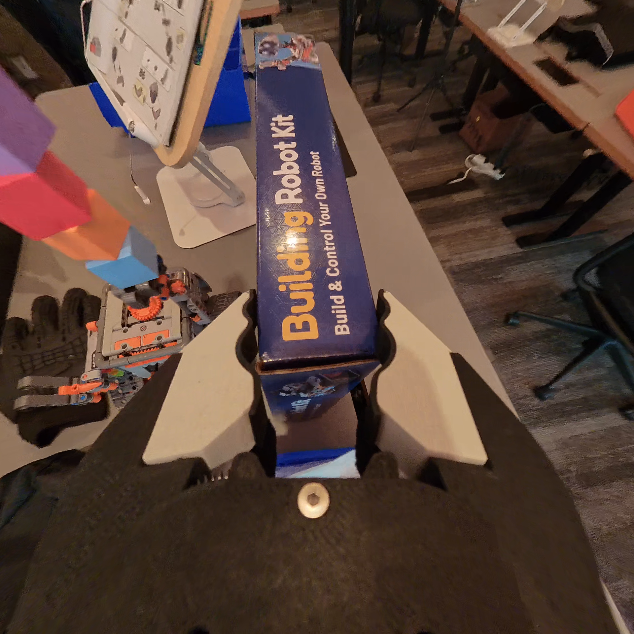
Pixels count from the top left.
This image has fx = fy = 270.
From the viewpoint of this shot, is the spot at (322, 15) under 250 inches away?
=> Yep.
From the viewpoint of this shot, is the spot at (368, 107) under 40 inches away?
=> Nope.
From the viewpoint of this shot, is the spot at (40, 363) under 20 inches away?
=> Yep.
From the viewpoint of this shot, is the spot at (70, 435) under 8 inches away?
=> Nope.
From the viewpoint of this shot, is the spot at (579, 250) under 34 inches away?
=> Nope.
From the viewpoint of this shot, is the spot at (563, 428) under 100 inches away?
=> Yep.
